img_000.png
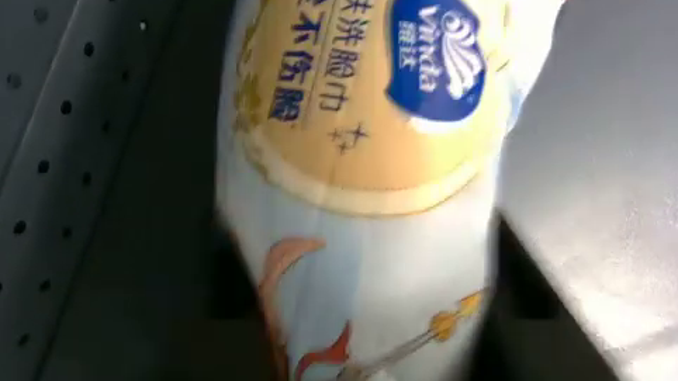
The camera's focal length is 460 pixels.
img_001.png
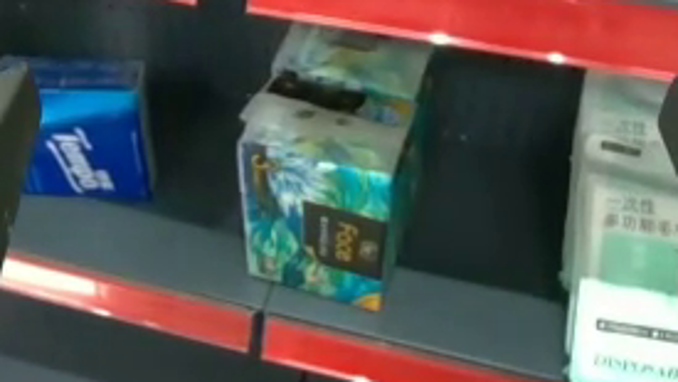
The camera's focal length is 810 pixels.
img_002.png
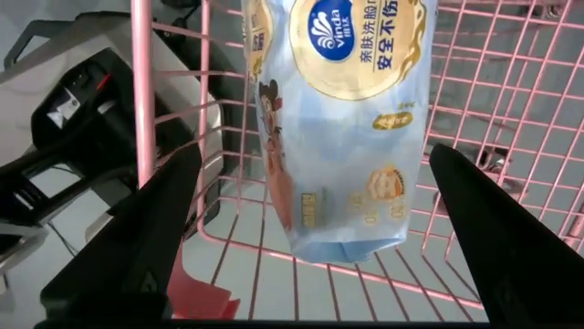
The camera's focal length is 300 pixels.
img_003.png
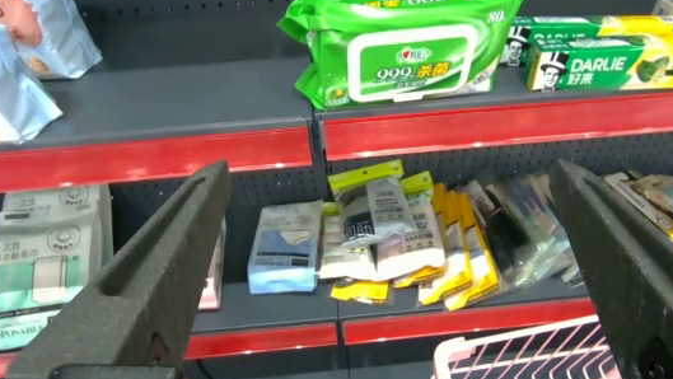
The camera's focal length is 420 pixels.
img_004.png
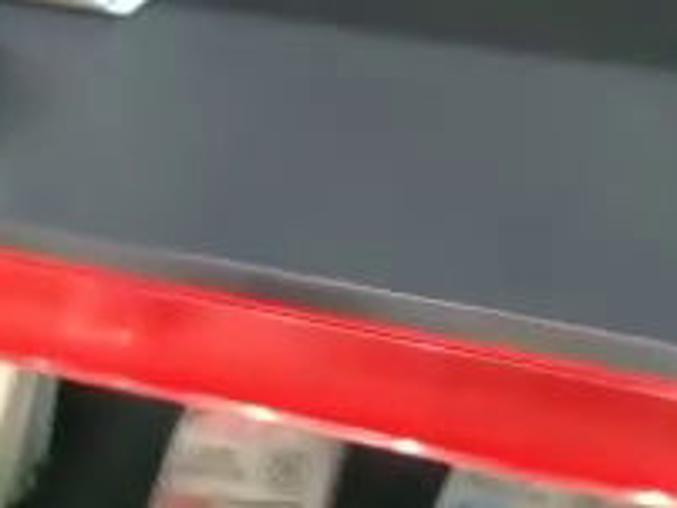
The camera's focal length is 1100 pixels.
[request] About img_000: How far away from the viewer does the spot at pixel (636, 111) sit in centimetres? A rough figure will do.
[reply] 17
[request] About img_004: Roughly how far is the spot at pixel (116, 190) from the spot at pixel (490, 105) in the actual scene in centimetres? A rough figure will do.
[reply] 13
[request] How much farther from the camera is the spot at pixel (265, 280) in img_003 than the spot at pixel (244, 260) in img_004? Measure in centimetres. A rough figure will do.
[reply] 39
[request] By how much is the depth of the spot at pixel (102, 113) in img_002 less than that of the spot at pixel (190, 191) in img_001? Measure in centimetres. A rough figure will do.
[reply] 16
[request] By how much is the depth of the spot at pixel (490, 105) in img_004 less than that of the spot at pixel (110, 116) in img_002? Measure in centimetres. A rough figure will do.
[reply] 32
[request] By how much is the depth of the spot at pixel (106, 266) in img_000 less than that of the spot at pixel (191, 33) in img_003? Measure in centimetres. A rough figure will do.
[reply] 37
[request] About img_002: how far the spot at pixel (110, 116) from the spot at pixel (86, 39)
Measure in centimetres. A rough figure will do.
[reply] 17
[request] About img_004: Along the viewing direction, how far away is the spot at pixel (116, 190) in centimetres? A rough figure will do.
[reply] 36
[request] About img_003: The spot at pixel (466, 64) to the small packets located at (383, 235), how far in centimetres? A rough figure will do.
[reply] 39
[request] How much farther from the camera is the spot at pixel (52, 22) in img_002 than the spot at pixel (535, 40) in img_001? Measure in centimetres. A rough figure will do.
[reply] 20
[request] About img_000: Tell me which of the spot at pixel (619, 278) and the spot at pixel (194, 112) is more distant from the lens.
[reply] spot at pixel (194, 112)
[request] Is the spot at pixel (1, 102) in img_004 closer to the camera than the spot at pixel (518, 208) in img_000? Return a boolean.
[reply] false
